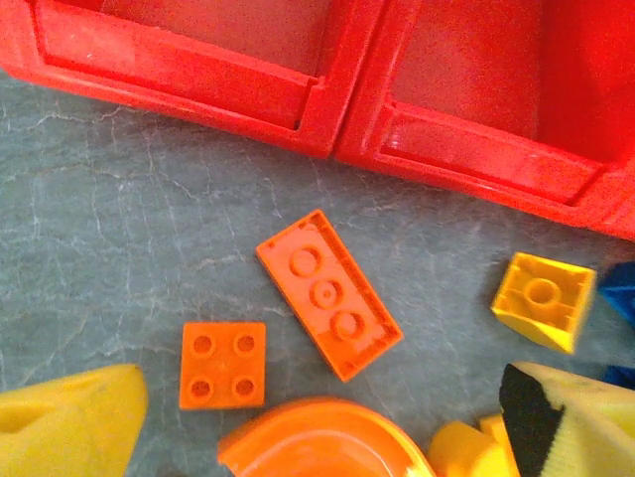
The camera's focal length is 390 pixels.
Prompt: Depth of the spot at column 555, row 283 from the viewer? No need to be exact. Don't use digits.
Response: One hundred seventy-two millimetres

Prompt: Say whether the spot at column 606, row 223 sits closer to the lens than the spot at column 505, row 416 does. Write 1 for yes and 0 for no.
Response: 0

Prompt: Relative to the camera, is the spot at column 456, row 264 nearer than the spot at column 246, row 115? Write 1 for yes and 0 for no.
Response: 0

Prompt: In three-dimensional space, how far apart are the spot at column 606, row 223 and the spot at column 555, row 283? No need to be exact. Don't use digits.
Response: Thirty-four millimetres

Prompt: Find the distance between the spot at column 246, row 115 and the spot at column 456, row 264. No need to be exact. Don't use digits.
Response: One hundred nineteen millimetres

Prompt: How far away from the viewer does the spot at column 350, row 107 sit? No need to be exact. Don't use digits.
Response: One hundred thirty-nine millimetres

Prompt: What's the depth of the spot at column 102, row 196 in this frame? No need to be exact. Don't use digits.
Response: One hundred sixty millimetres

